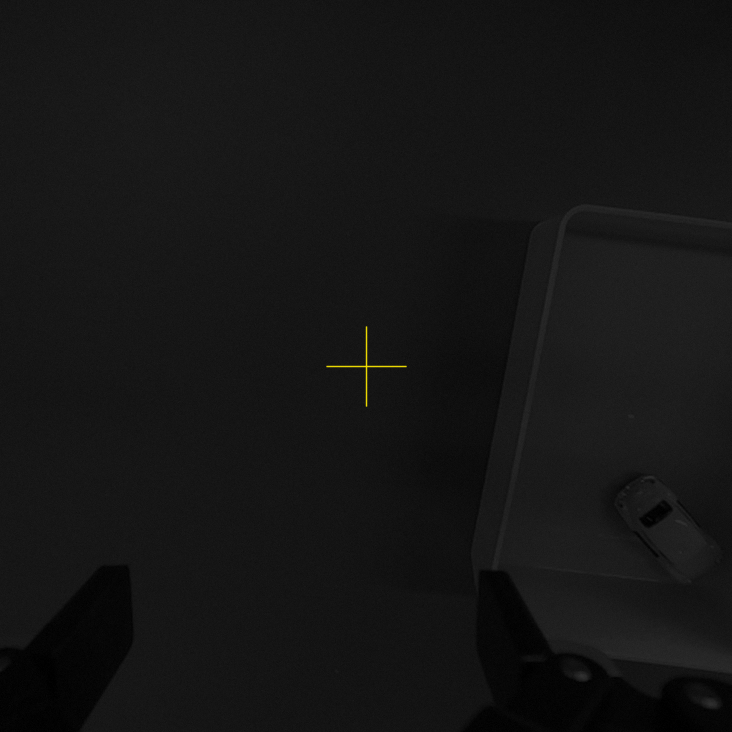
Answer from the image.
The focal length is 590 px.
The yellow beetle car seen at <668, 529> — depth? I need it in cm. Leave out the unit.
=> 47.7
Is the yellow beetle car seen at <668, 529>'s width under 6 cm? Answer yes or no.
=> yes
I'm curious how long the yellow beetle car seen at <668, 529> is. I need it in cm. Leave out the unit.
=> 9.5
